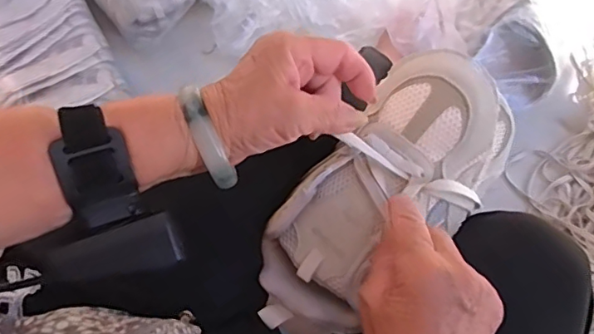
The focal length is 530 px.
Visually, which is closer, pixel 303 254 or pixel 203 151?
pixel 203 151

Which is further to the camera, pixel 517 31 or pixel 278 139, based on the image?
pixel 517 31

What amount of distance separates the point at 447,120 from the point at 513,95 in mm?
460

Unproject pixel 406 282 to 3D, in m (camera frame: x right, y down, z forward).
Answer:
(0.059, 0.061, 0.281)

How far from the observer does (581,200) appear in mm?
750

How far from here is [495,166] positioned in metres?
0.460

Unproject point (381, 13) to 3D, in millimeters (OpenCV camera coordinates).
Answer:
(125, -226, 777)

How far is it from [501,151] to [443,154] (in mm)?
106

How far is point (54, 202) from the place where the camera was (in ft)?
0.923

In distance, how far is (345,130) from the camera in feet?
1.101

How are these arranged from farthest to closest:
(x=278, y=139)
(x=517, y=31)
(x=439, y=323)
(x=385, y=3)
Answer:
(x=385, y=3)
(x=517, y=31)
(x=278, y=139)
(x=439, y=323)

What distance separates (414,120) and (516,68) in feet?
1.443

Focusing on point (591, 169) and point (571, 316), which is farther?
point (591, 169)

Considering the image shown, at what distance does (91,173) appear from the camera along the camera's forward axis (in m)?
0.277

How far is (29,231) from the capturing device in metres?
0.287

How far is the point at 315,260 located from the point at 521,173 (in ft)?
1.691

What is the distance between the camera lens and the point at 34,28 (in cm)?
72.9

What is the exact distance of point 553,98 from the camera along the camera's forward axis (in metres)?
0.817

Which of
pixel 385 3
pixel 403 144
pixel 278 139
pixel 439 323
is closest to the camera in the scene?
pixel 439 323

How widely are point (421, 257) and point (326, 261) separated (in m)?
0.102

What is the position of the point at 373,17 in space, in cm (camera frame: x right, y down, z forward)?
(11.4, -22.2, 78.3)

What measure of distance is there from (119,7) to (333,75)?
560 mm

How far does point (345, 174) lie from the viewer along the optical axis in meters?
0.378
